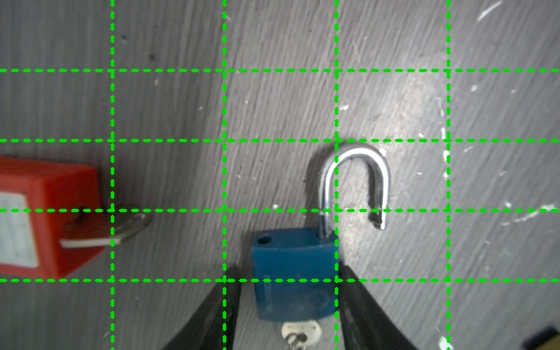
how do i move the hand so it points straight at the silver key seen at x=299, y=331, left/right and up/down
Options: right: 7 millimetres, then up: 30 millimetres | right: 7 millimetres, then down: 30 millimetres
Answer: right: 7 millimetres, then down: 30 millimetres
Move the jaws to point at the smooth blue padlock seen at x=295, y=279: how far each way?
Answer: Right: 4 millimetres, then up: 10 millimetres.
